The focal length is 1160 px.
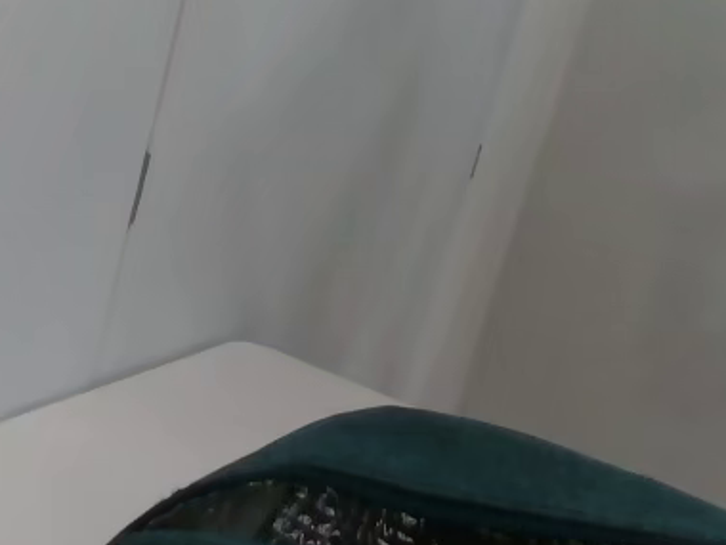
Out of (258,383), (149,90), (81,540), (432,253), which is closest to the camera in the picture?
(81,540)

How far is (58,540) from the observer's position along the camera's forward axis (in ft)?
1.583

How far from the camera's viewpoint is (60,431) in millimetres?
588

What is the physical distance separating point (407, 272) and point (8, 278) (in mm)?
567

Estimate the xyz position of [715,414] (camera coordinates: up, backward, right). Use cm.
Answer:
(-15.3, -127.6, 37.9)

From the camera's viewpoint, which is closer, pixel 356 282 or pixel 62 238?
pixel 62 238

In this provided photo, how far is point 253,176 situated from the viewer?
0.718 m

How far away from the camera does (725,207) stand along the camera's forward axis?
125.6 centimetres

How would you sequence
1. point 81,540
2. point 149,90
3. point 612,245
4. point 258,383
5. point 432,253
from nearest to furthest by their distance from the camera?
1. point 81,540
2. point 149,90
3. point 258,383
4. point 432,253
5. point 612,245

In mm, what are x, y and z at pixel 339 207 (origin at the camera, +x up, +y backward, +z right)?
(48, -859, -18)

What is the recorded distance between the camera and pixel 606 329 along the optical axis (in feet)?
4.304

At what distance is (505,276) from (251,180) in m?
0.674

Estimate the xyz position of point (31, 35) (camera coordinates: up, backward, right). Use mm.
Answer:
(100, -487, -139)

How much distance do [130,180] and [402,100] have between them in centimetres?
34.6

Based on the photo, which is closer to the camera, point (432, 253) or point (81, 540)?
point (81, 540)

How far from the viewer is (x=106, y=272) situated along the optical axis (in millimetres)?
607

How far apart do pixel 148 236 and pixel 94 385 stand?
0.089 m

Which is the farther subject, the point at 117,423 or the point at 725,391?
the point at 725,391

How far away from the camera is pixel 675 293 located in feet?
4.205

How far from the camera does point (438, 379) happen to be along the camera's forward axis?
4.234 feet

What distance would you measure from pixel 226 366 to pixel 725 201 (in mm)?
697

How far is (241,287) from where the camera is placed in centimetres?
76.2

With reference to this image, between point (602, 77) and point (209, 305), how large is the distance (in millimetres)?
702
